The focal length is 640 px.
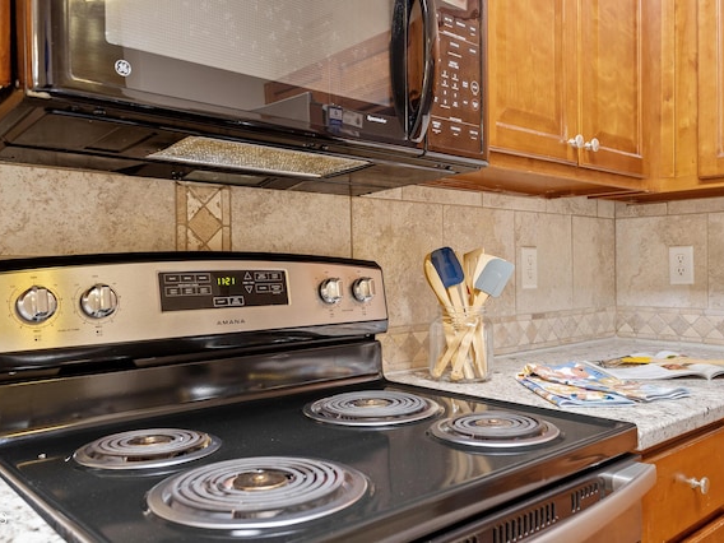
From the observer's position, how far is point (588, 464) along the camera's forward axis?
0.84 meters

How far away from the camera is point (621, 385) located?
125cm

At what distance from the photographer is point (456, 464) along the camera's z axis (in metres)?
0.76

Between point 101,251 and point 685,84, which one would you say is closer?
point 101,251

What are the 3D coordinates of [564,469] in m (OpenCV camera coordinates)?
(0.25, 0.25, 0.81)

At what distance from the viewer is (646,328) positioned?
79.8 inches

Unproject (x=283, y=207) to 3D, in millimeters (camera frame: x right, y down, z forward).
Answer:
(-154, -126, 1264)

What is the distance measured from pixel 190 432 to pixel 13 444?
23 cm

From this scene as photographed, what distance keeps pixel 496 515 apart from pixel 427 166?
2.00ft

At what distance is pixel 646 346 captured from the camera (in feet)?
6.44

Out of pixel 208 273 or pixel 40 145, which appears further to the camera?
pixel 208 273

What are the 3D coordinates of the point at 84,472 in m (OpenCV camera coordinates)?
(-0.32, 0.23, 0.75)

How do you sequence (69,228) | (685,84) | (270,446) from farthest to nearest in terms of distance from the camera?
(685,84) → (69,228) → (270,446)

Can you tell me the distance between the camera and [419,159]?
1069 millimetres

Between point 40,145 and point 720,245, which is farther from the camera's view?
point 720,245

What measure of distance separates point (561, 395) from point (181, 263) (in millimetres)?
701

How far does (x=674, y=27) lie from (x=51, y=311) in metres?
1.61

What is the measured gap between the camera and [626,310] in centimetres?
208

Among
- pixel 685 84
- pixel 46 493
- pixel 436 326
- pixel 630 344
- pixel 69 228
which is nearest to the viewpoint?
pixel 46 493

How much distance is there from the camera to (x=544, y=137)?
1.36 metres

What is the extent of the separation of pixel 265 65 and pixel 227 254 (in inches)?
14.4

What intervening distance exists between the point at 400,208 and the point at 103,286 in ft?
2.37

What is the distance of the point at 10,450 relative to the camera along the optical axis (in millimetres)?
850
